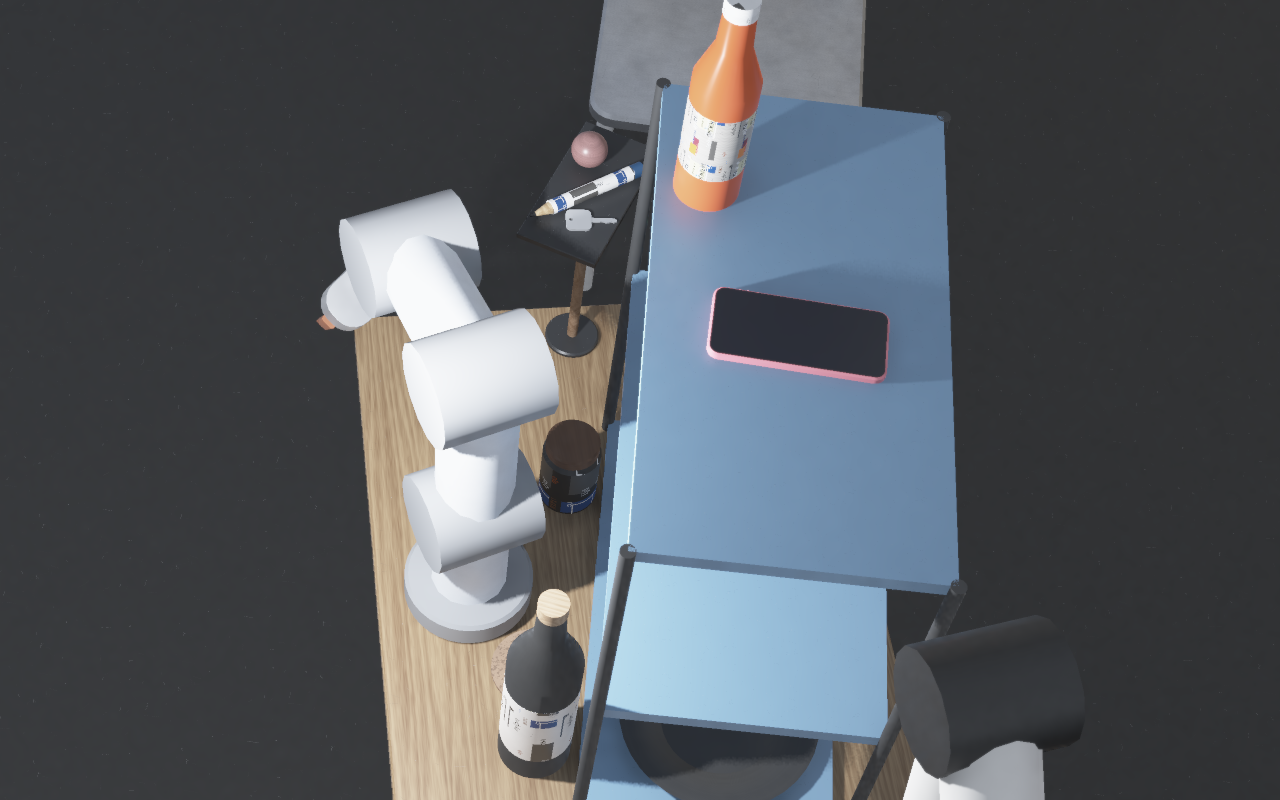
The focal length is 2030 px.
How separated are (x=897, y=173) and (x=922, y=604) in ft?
5.174

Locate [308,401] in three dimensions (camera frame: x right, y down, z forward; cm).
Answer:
(-55.7, 0.3, 341.3)

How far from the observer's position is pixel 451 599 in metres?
2.151

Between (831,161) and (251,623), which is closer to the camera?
(831,161)

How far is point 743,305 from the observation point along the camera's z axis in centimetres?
173.1

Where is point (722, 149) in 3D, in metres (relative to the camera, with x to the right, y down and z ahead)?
(0.070, -0.213, 1.730)

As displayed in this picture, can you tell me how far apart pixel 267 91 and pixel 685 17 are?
88.3 centimetres

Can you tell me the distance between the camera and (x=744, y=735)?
6.953 feet

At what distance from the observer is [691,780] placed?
2.077m

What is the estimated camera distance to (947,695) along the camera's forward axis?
1.387 m

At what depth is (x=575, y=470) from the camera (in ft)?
7.213

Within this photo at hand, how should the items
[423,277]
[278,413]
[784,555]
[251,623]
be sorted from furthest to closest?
1. [278,413]
2. [251,623]
3. [423,277]
4. [784,555]

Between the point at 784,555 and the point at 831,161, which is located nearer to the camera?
the point at 784,555

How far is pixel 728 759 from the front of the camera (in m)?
2.102

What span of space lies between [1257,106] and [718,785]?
8.156ft

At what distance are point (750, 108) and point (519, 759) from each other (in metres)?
0.738

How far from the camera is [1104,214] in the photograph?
384.2cm
